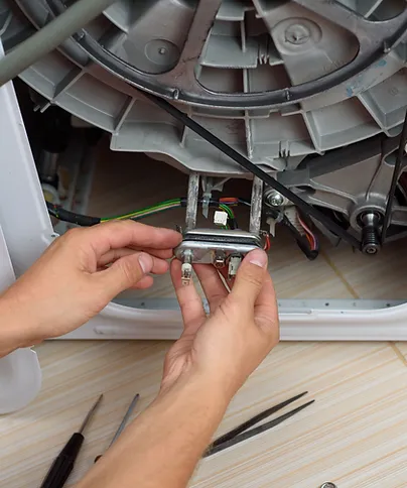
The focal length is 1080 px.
Query: Tell me the distance from the viewpoint to the screwdriver at (x=122, y=423). In centimeters, please. Roughly is fine.
Result: The range from the camera to the screwdriver at (x=122, y=423) is 99cm.
Query: i need the depth for the hand tool on floor at (x=256, y=431)
In centimeters, please. Roughly is fine.
Result: The distance between the lens and the hand tool on floor at (x=256, y=431) is 98cm.
